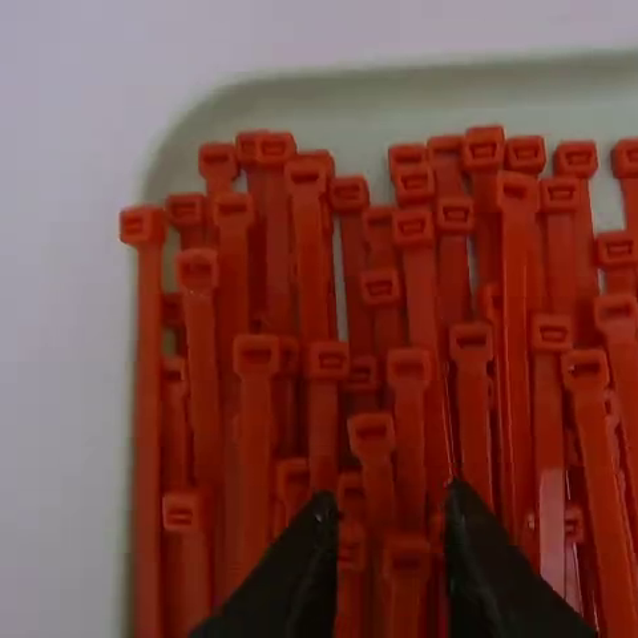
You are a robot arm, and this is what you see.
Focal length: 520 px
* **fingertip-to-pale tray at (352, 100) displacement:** left 1.0 centimeters, up 6.6 centimeters and forward 7.0 centimeters
